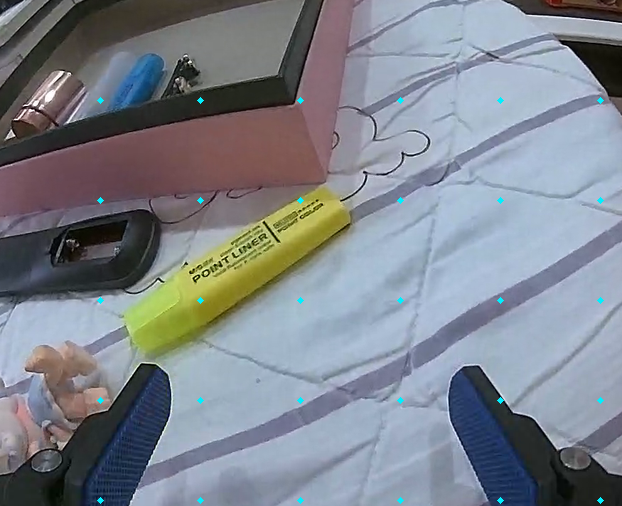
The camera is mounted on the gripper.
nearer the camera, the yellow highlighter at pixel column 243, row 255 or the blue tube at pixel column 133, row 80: The yellow highlighter
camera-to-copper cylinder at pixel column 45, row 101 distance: 25.9 cm
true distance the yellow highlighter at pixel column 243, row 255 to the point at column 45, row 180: 15.2 cm
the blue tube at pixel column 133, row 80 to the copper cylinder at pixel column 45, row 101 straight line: 6.8 cm
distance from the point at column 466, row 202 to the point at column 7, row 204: 29.2 cm
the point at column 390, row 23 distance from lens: 26.4 cm
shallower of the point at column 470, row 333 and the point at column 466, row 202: The point at column 470, row 333
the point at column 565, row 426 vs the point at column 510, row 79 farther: The point at column 510, row 79
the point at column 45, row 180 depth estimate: 22.8 cm
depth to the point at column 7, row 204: 25.6 cm
